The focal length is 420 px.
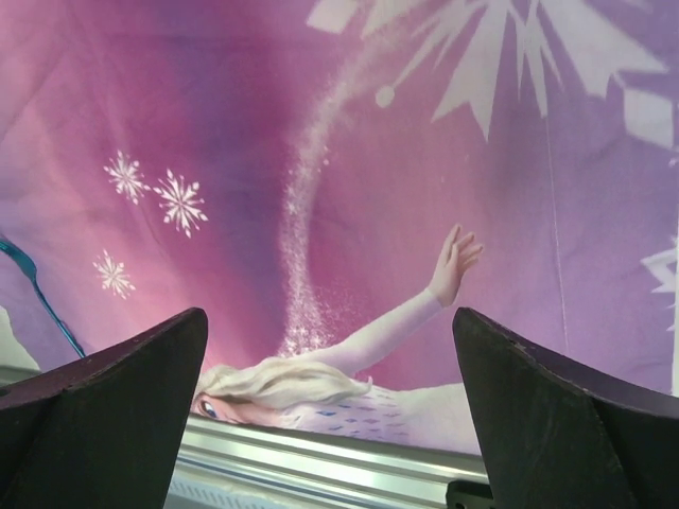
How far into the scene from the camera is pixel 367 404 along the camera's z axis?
291mm

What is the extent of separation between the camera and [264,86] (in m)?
0.221

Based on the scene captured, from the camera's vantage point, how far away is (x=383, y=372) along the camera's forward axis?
10.82 inches

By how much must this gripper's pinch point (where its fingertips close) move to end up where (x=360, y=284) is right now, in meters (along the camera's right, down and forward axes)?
(0.016, -0.004, 0.103)

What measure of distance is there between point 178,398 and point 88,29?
0.243 meters

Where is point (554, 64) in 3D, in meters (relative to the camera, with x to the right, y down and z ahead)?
(0.087, -0.079, 0.167)

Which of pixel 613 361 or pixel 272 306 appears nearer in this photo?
pixel 613 361

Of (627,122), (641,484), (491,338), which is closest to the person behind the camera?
(641,484)

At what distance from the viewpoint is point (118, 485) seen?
0.089m

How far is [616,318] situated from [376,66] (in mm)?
168

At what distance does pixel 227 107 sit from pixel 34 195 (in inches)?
8.45

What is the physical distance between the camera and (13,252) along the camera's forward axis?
387 mm

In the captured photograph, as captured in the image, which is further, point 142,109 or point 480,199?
point 142,109

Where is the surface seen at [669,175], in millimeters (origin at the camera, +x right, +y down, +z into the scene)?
(135, -34, 167)

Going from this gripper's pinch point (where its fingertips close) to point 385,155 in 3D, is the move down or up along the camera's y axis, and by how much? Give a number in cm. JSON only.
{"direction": "up", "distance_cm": 7.2}

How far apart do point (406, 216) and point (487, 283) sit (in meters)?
0.055

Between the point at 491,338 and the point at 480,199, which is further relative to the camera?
the point at 480,199

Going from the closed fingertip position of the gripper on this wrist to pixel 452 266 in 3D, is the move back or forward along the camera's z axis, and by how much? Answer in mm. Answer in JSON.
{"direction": "forward", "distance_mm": 74}

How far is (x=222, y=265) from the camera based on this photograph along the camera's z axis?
28.6cm

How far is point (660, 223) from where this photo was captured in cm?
17.6

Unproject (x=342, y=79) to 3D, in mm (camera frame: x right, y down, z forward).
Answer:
(1, -88, 203)

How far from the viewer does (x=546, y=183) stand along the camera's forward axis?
18.7 cm

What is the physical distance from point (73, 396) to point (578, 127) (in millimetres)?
195

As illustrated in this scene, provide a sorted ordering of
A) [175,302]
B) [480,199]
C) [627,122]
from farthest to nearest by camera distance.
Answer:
[175,302] → [480,199] → [627,122]

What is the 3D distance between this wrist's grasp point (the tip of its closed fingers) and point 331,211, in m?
0.100

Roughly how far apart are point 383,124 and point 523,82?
6.5cm

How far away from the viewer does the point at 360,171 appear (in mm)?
220
